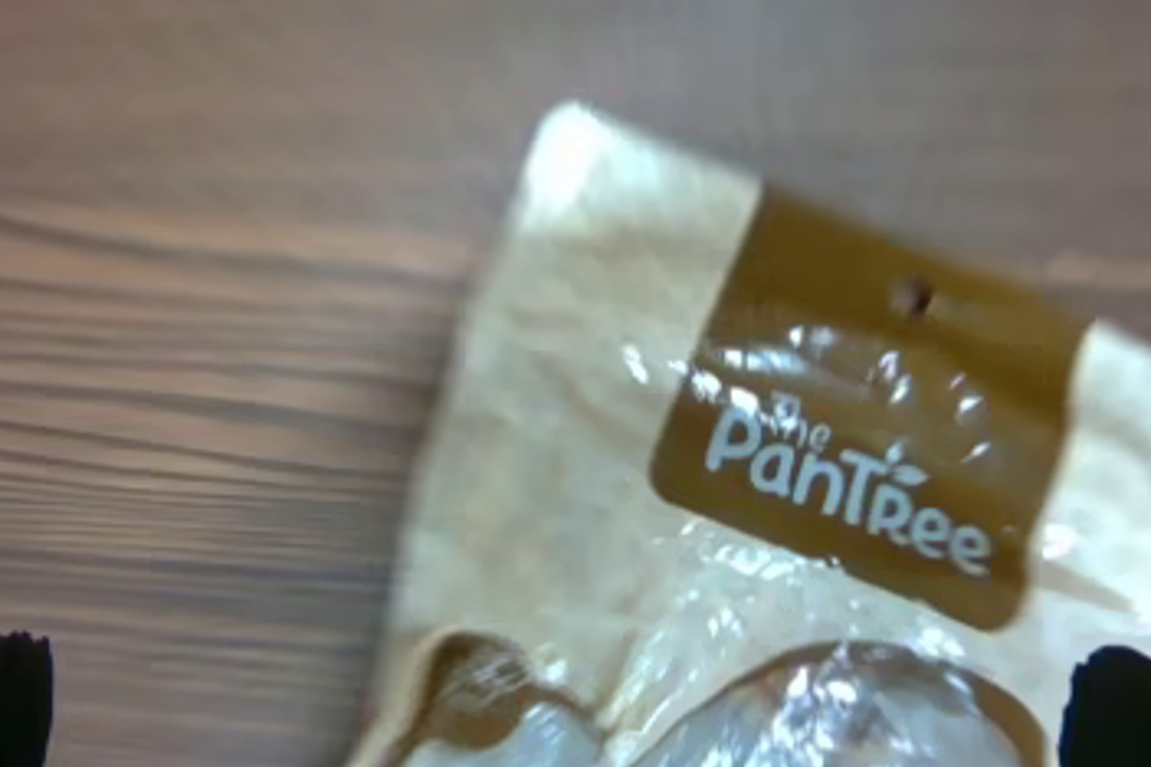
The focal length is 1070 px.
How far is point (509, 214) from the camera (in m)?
0.214
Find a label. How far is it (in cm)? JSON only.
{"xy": [867, 427], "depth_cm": 19.6}
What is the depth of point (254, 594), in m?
0.220
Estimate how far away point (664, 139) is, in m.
0.212
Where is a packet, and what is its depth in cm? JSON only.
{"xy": [821, 486], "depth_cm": 19.1}
